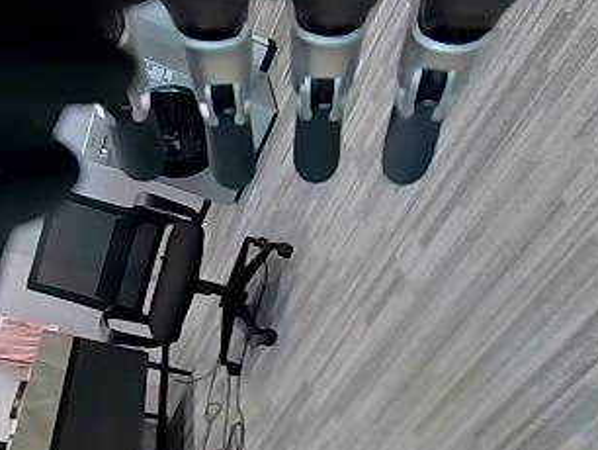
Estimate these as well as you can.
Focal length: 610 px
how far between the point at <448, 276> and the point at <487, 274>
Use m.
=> 0.12
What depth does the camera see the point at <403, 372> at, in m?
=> 1.46
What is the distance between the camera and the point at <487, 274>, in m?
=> 1.30
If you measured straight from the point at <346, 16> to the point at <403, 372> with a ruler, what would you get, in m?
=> 1.41
